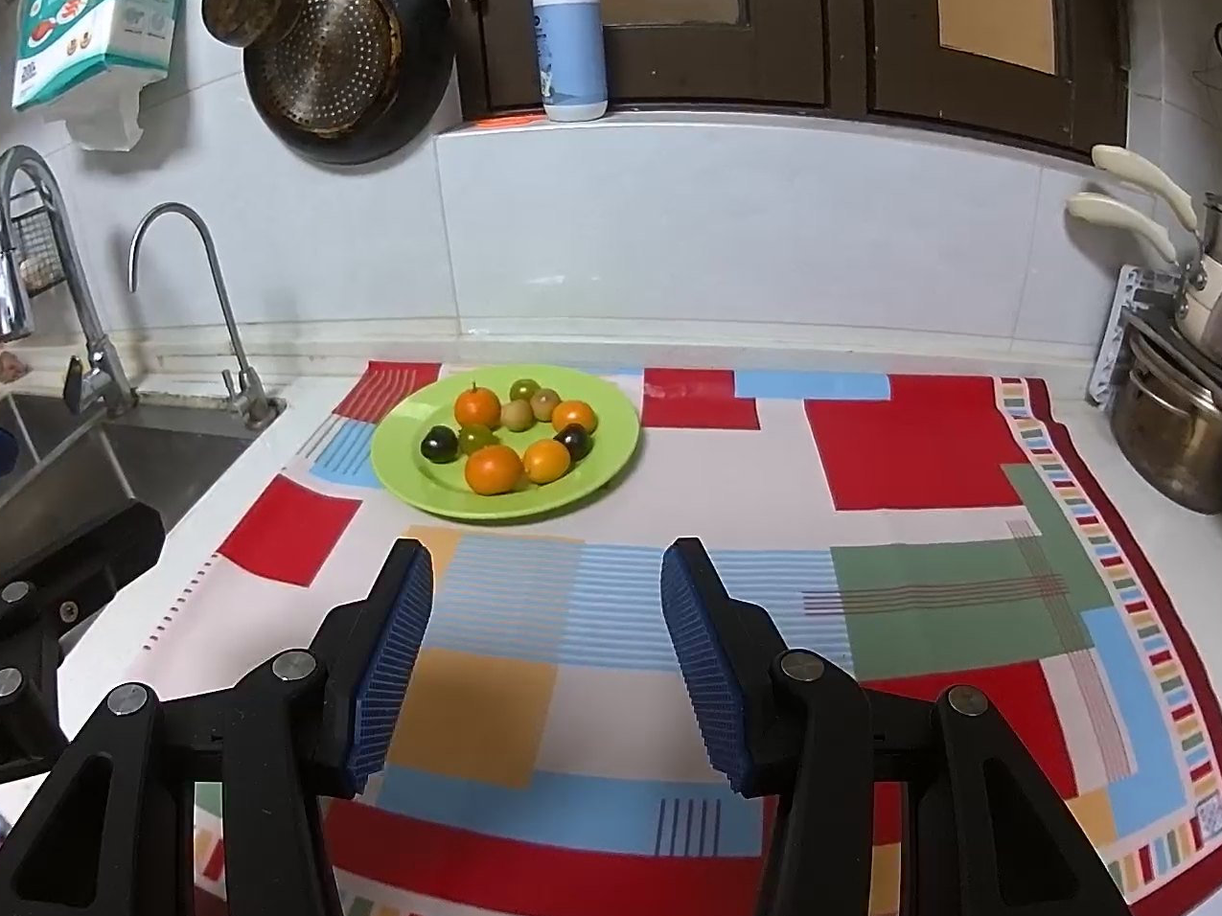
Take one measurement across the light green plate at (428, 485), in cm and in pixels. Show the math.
Real span: about 22.1 cm
Opposite edges: (371, 454), (639, 430)
Span in the image = sqrt((639 - 371)^2 + (454 - 430)^2) = 269 px
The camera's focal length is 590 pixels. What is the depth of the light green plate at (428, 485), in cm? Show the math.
Depth = focal length * real span / span in the image = 590 * 22.1 / 269 = 48.5 cm
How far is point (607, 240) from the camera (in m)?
0.53
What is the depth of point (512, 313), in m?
0.59
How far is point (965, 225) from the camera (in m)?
0.44
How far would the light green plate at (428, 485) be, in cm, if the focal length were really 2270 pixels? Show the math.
Depth = focal length * real span / span in the image = 2270 * 22.1 / 269 = 186.5 cm
